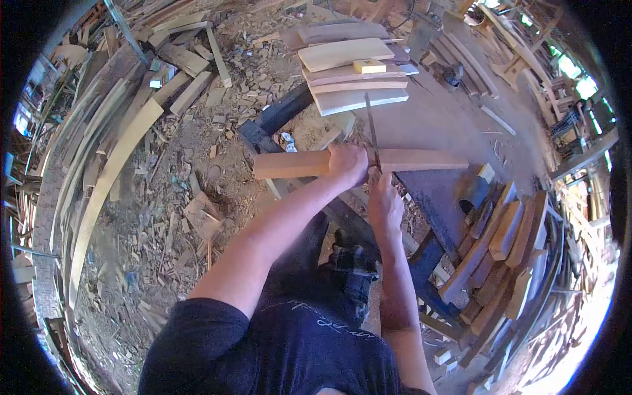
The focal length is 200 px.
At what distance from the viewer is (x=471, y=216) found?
410 mm

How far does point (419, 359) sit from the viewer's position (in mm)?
241

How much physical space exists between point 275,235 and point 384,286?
221 millimetres

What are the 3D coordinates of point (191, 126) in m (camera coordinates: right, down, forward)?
(-0.935, -0.535, 1.240)

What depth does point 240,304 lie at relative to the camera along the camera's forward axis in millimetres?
183

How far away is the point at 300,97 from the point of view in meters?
0.555

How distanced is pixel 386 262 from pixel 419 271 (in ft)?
0.421

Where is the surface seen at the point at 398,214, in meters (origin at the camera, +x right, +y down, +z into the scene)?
(0.157, 0.032, 0.366)

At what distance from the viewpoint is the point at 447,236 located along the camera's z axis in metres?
0.413

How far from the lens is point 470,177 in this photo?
445 mm

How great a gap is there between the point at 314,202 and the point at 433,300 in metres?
0.379

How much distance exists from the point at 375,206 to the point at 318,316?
8.77 inches

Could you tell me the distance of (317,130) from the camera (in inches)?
47.35

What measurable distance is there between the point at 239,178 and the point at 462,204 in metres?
1.117

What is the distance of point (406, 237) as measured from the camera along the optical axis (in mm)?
1034

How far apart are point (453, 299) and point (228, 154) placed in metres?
1.326

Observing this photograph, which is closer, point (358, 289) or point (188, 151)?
point (358, 289)

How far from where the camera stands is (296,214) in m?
0.310

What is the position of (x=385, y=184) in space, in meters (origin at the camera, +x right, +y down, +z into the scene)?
(0.136, -0.028, 0.386)
